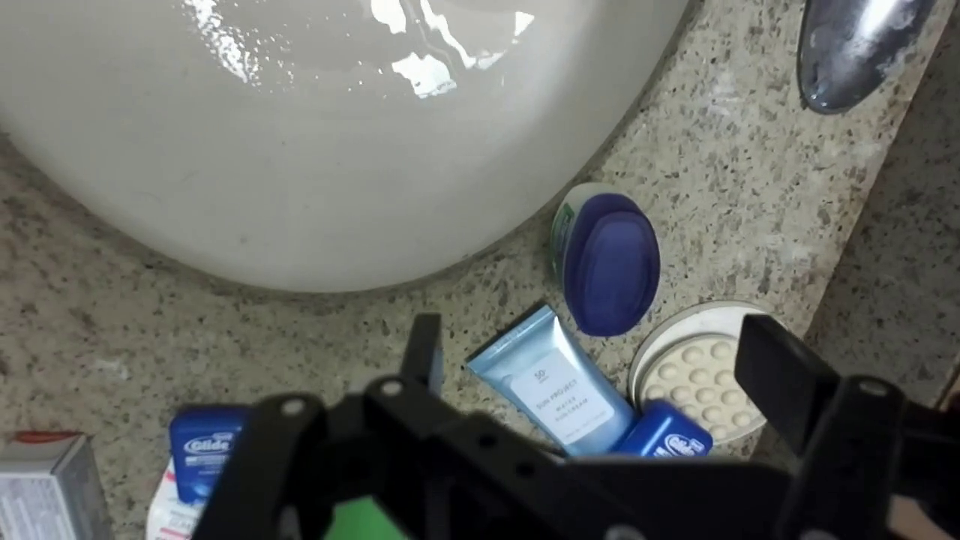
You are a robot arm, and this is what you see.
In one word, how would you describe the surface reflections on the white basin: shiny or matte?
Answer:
Shiny
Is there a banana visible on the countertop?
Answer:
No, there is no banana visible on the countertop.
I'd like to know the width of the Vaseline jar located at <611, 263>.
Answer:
0.040 meters
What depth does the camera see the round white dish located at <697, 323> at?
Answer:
0.269 meters
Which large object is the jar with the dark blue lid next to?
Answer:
The jar with the dark blue lid is next to the large white basin.
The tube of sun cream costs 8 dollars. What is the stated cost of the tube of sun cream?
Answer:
The stated cost of the tube of sun cream is 8 dollars.
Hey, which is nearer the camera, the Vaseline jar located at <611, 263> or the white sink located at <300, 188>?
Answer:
The Vaseline jar
